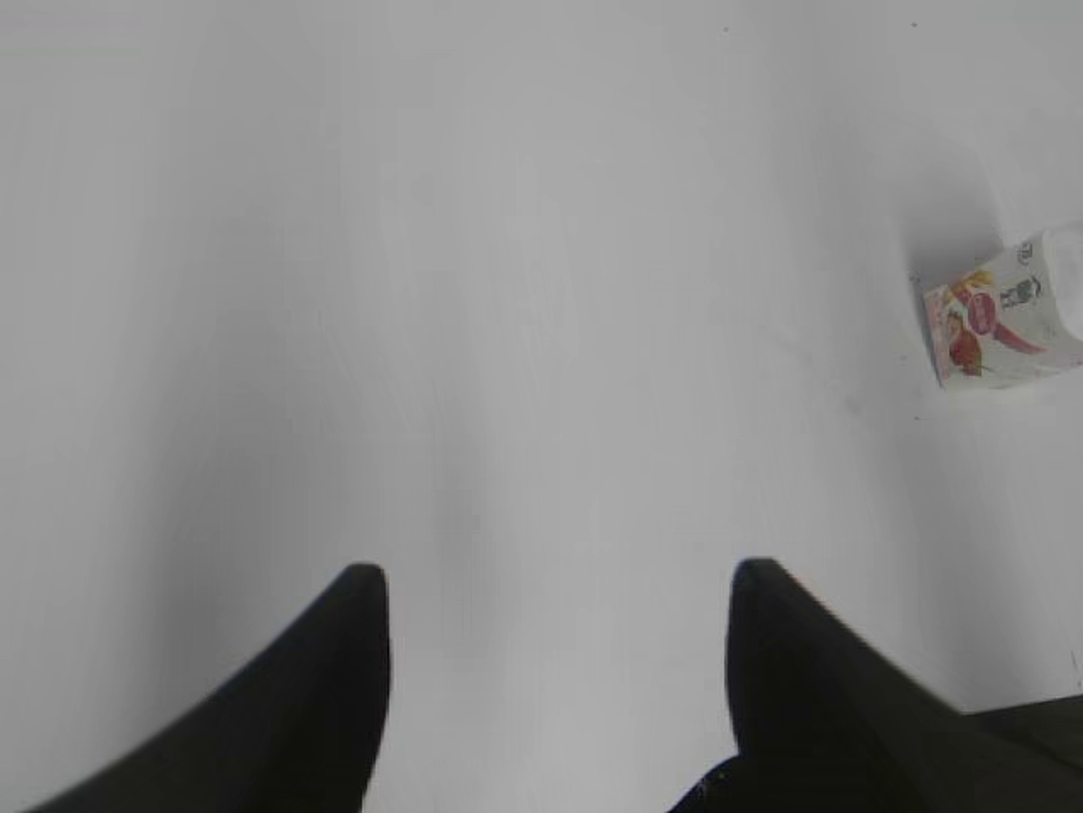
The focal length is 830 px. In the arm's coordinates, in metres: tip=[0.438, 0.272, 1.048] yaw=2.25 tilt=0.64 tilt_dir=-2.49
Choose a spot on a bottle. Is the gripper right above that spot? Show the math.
Bottle: pixel (1006, 322)
Going straight down, the gripper lands at: (538, 618)
Gap right in the image ≈ 0.205 m
Gap up in the image ≈ 0.129 m
Image right, in the arm's axes = (cos(yaw), sin(yaw)) = (cos(2.25), sin(2.25)) = (-0.628, 0.778)
Image up, in the arm's axes = (-sin(yaw), cos(yaw)) = (-0.778, -0.628)
Move = gap right × image right + gap up × image up = 0.205 × (-0.628, 0.778) + 0.129 × (-0.778, -0.628) = (-0.229, 0.078) m
Target = tip + move = (0.438, 0.272) + (-0.229, 0.078) = (0.209, 0.350) m
Distance to move = √((-0.229)² + 0.078²) = 0.242 m
Lined up (within 0.02 m)? 0.242 ≥ 0.02, so no
